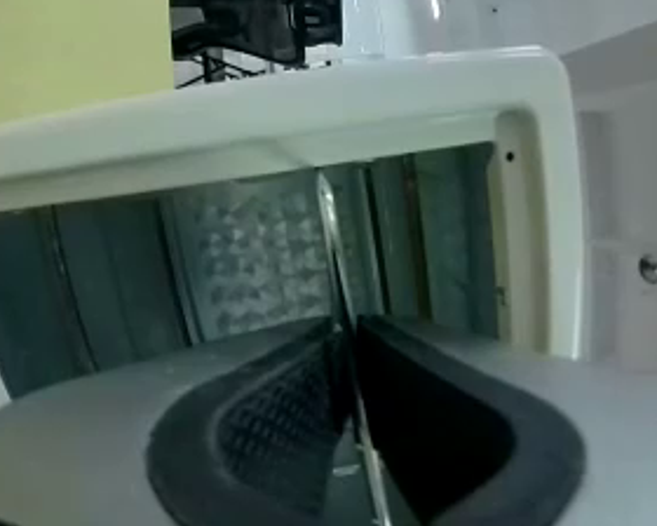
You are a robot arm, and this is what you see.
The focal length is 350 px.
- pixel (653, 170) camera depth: 2.15 m.
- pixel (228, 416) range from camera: 0.07 m.
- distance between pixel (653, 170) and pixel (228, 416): 3.38 m.
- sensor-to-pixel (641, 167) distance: 2.26 m.
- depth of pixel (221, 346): 0.09 m.
